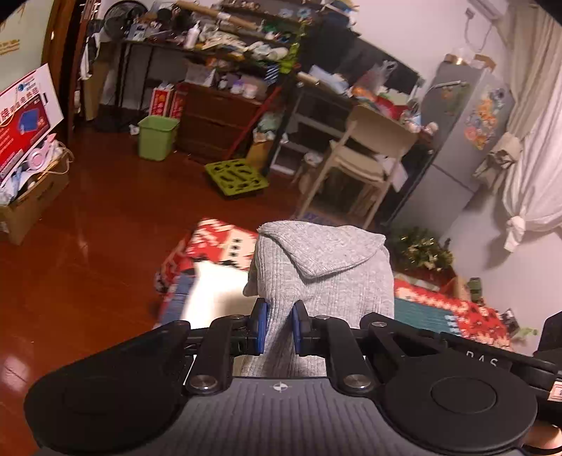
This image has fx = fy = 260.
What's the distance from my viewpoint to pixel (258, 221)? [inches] 54.1 in.
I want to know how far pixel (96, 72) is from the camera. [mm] 1370 mm.
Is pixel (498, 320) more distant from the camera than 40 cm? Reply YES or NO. YES.
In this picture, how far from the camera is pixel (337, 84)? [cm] 122.2 cm.
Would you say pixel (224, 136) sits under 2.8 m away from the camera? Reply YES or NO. YES.
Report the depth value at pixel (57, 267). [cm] 72.9 cm.
